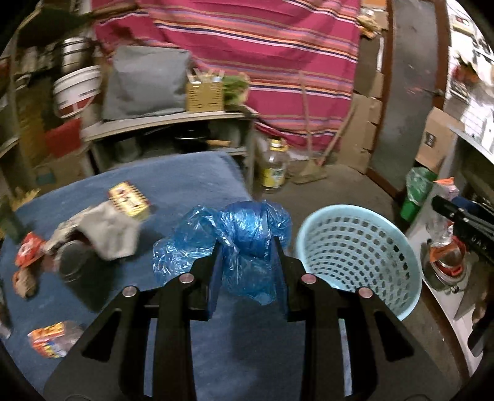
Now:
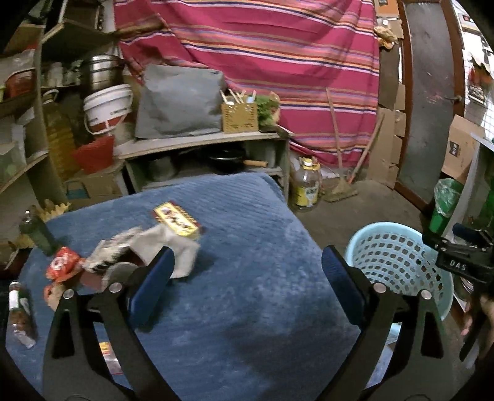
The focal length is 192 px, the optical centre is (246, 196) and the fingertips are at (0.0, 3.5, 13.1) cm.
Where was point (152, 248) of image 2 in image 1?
[97, 227]
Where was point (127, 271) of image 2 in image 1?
[76, 250]
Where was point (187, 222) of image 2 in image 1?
[138, 201]
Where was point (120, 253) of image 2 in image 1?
[71, 233]
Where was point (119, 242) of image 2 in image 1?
[73, 222]
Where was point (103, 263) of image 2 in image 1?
[57, 244]
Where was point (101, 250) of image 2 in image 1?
[58, 232]
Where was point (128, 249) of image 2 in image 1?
[76, 228]
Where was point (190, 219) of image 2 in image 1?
[141, 198]
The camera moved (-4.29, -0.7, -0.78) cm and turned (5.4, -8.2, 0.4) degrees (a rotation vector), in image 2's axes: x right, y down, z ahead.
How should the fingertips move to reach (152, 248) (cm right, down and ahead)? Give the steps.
Same point in image 1: (97, 227)
Lens distortion: too large to triangulate
Depth ≈ 22.4 cm
Right of the camera ≈ -12.4 cm
Down from the camera ≈ 6.9 cm
From the fingertips = (right, down, depth) − fingertips = (-12.4, 6.9, 22.4) − (0.0, 3.5, 13.1) = (-12.4, 3.4, 9.3) cm
Would closing now pinch that exact spot? no
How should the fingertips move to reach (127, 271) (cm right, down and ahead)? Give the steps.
Same point in image 1: (76, 250)
Lens distortion: too large to triangulate
Depth ≈ 18.6 cm
Right of the camera ≈ -14.4 cm
Down from the camera ≈ 9.0 cm
From the fingertips = (right, down, depth) − fingertips = (-14.4, 9.0, 18.6) − (0.0, 3.5, 13.1) = (-14.4, 5.5, 5.5) cm
Would closing now pinch that exact spot? no
